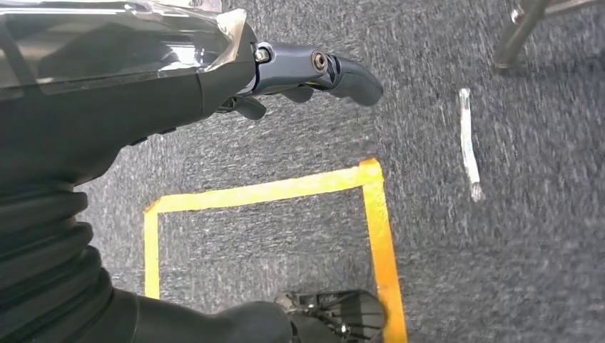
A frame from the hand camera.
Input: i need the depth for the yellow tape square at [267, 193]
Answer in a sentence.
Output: It's about 59.6 cm away.
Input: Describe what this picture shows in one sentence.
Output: Dark robotic parts, including a mechanical hand with jointed fingers, are seen above a grey carpet marked with yellow tape, with a thin whitish strip lying off to the right.
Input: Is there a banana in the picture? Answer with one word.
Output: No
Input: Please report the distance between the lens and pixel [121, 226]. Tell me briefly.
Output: Approximately 66.6 cm.
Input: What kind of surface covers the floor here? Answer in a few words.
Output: Dark grey carpet
